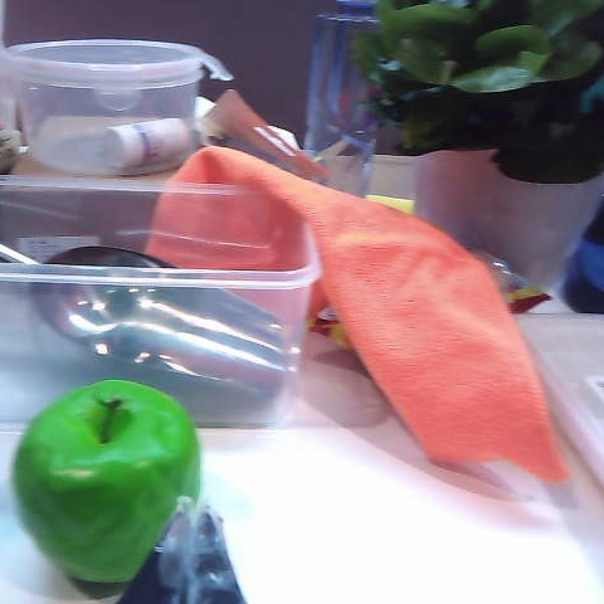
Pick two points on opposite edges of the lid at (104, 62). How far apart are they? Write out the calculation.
Real size ~ 16.6 cm
Opposite edges: (6, 62), (220, 62)
Size in the image = 220 - 6 = 214 px
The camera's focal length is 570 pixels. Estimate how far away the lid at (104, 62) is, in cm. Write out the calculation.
Depth = focal length * real size / size in the image = 570 * 16.6 / 214 = 44.2 cm
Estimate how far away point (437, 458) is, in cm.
31.0
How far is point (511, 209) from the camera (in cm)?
40.9
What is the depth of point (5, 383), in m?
0.321
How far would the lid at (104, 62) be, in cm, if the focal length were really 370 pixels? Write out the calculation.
Depth = focal length * real size / size in the image = 370 * 16.6 / 214 = 28.7 cm
